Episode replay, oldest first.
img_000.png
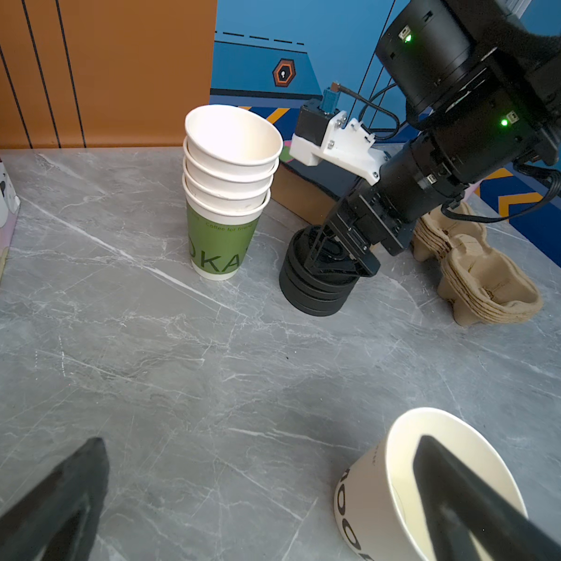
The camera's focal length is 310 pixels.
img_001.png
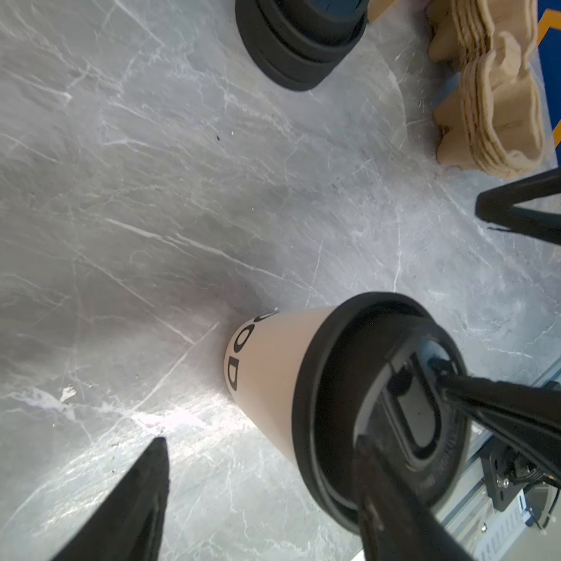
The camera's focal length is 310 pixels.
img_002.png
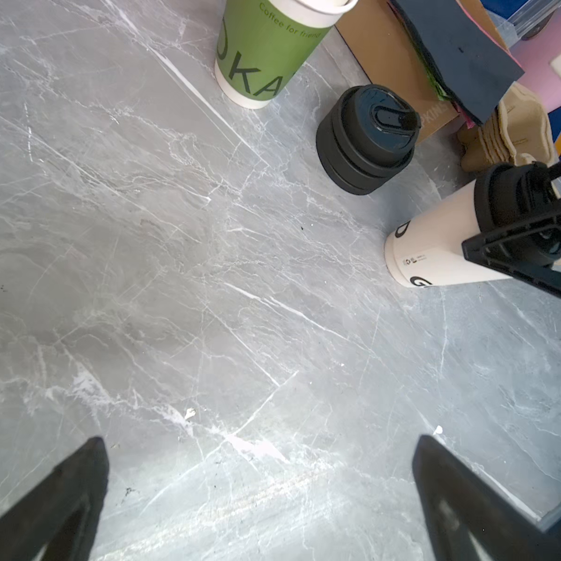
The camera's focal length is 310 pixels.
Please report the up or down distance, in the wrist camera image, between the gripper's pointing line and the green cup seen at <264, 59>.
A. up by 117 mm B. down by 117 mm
A. up by 117 mm
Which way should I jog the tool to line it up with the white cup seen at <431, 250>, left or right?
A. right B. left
A. right
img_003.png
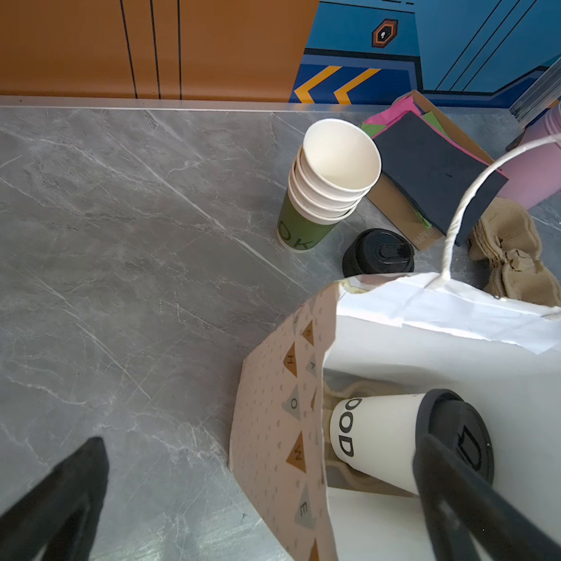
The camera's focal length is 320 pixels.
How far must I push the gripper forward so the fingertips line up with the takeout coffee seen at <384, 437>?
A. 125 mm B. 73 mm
A. 125 mm
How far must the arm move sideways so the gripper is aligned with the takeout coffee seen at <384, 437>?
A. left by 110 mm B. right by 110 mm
B. right by 110 mm
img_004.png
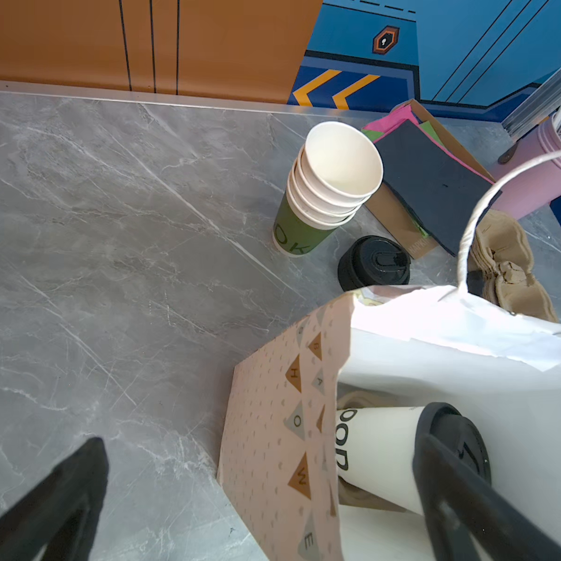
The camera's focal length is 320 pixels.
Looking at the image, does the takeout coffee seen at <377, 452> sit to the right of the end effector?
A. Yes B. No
A. Yes
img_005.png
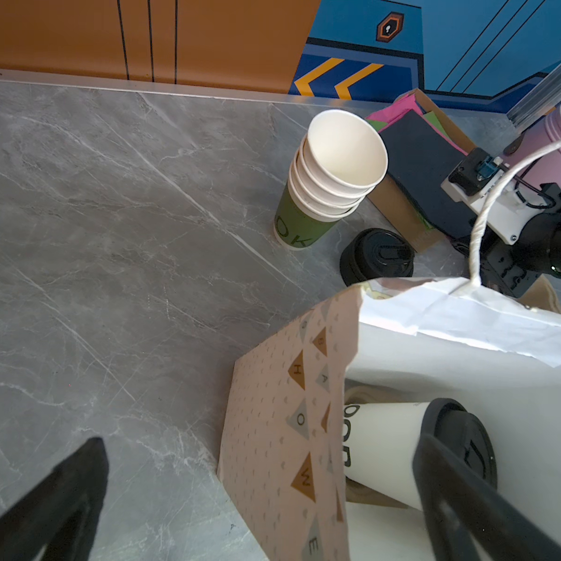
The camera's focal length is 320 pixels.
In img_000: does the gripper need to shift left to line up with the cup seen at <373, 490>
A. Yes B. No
B. No
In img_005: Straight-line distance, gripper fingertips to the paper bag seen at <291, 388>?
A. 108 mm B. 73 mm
B. 73 mm
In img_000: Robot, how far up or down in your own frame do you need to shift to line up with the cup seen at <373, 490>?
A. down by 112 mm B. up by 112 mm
A. down by 112 mm
